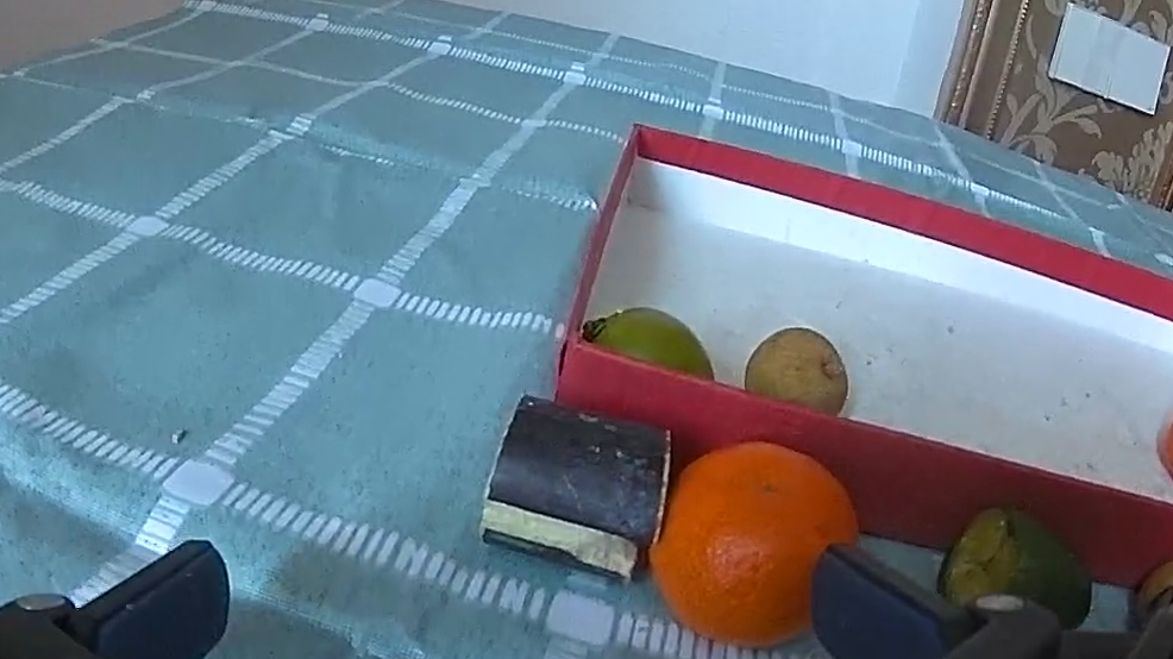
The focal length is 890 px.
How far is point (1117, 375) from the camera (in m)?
0.308
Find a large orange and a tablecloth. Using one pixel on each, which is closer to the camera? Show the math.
Large orange: pixel (750, 543), depth ≈ 16.0 cm
Tablecloth: pixel (69, 294), depth ≈ 24.1 cm
Compare the depths: 16.0 < 24.1
Closer to the camera: large orange
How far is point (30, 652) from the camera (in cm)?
7.9
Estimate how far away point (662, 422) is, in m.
0.200
